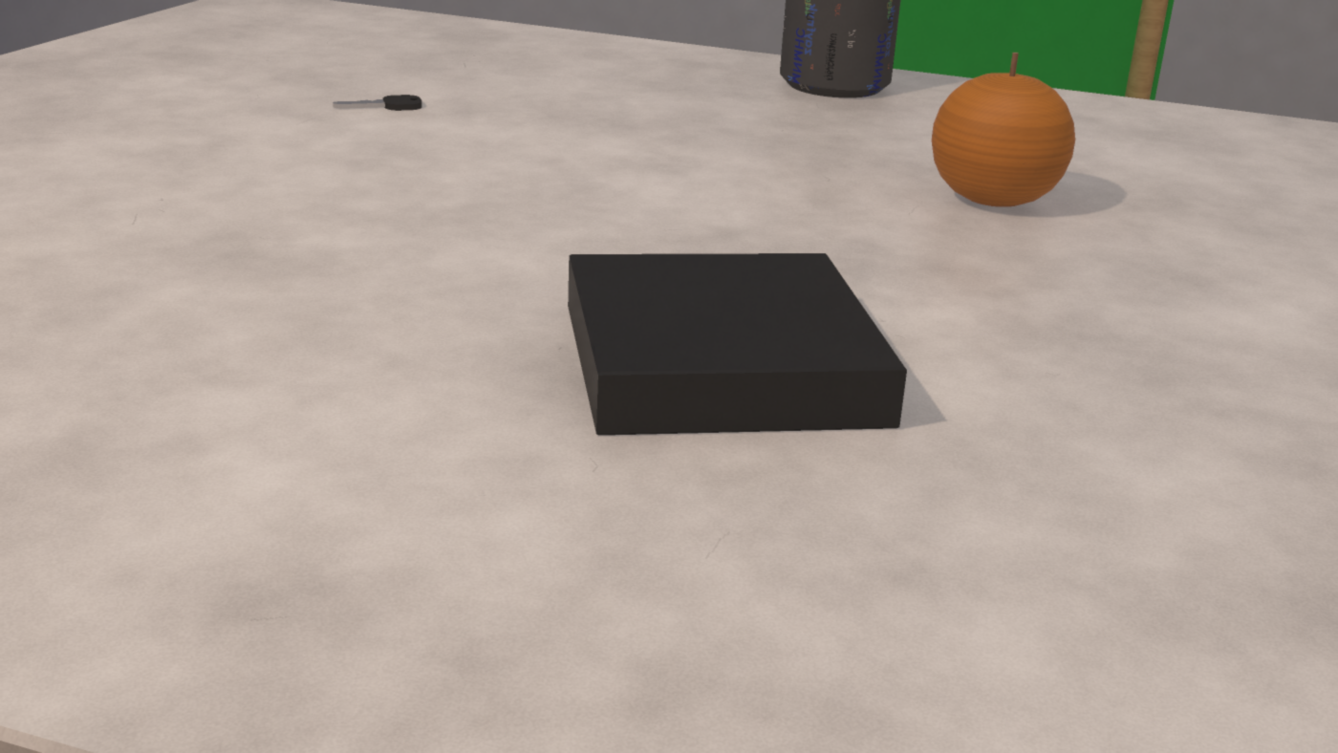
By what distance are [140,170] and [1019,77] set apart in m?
0.390

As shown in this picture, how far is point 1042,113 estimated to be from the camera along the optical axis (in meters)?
0.631

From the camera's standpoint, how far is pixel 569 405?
1.505ft

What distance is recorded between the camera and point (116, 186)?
628mm

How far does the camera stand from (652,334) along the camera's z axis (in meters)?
0.459

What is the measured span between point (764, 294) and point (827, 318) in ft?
0.088

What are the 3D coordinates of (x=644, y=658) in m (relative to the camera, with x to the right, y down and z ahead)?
(-0.006, 0.066, 0.340)

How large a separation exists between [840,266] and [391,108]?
0.292m

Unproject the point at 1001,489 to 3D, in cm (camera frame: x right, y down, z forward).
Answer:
(9.6, 3.3, 42.3)

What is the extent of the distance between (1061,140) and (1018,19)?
44.32 inches

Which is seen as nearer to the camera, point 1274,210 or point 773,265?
point 773,265

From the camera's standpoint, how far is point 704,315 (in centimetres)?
47.5

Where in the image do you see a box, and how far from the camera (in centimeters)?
(728, 345), 45.4 centimeters

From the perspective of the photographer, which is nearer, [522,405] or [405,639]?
[405,639]

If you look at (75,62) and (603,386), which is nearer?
(603,386)

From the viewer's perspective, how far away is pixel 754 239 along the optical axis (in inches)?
23.95

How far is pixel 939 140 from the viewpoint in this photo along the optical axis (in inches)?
25.59

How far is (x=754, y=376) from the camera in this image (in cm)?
43.9
